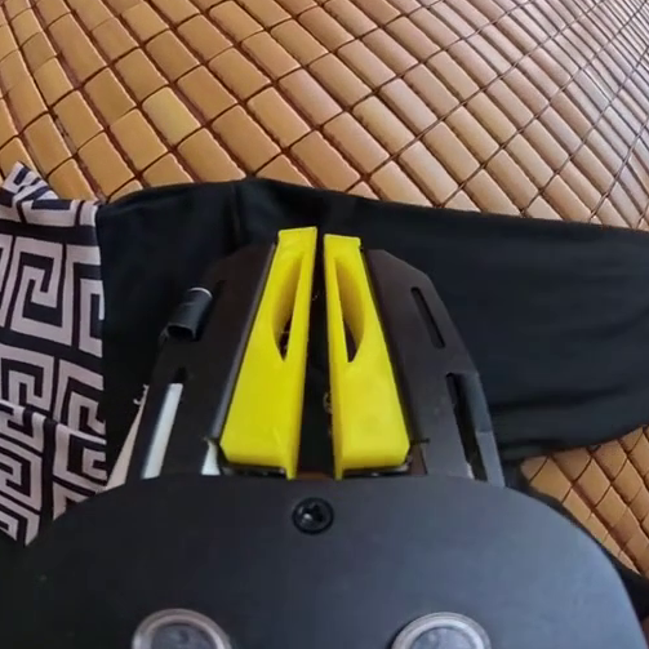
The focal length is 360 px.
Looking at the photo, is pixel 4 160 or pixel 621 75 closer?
pixel 4 160

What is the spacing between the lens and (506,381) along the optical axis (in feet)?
0.715

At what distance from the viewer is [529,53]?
0.797ft

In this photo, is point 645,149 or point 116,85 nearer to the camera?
point 116,85

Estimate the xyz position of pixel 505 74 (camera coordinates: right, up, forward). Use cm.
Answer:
(16.0, 20.6, 23.9)

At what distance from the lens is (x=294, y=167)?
211mm

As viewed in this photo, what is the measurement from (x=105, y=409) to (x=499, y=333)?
9.51 inches

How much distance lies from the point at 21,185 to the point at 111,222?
0.076 m

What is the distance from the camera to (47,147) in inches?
7.36

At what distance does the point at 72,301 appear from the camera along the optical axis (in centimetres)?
18.0

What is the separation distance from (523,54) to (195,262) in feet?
1.098

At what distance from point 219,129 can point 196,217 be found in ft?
0.216

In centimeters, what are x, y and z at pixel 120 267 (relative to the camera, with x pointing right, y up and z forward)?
(-11.4, 2.7, 18.5)

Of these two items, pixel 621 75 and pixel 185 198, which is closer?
pixel 185 198

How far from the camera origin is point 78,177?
19.2 centimetres

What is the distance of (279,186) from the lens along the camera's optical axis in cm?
19.5

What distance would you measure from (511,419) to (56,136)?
1.171 ft

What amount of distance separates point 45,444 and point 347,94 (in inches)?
11.99

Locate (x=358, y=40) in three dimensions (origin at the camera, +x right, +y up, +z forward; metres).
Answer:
(0.026, 0.212, 0.218)

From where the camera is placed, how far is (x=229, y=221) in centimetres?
19.2

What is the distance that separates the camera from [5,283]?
17.3 cm
